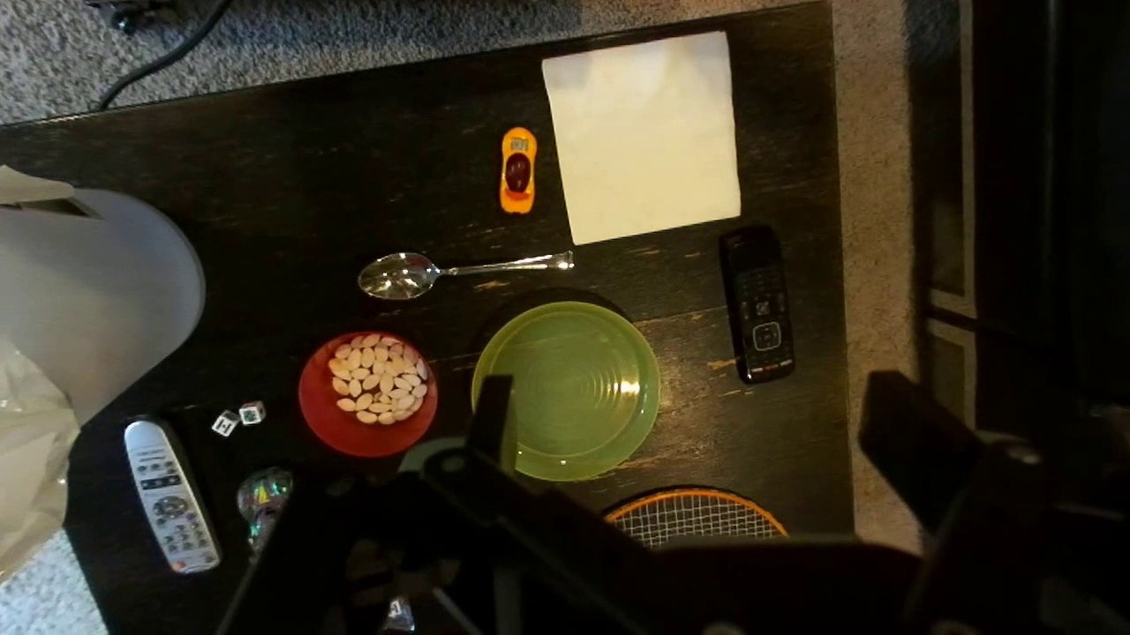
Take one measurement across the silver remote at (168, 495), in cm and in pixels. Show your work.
Actual span ~ 5.4 cm
Opposite edges: (142, 506), (194, 486)
Apparent span = sqrt((194 - 142)**2 + (506 - 486)**2) = 56 px
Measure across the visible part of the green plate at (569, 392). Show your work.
Actual span ~ 18.7 cm
Opposite edges: (518, 316), (623, 462)
Apparent span = sqrt((623 - 518)**2 + (462 - 316)**2) = 180 px
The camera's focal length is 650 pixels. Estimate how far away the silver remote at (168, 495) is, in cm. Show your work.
Distance from the camera = focal length * actual span / apparent span = 650 * 5.4 / 56 = 62.7 cm
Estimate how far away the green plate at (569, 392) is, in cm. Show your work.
Distance from the camera = focal length * actual span / apparent span = 650 * 18.7 / 180 = 67.5 cm
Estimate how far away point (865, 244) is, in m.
1.06
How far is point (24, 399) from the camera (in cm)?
31.4
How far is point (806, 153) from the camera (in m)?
0.61
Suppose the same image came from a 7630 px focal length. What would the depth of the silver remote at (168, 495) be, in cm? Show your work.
Distance from the camera = focal length * actual span / apparent span = 7630 * 5.4 / 56 = 735.8 cm
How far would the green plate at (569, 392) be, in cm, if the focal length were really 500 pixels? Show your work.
Distance from the camera = focal length * actual span / apparent span = 500 * 18.7 / 180 = 51.9 cm
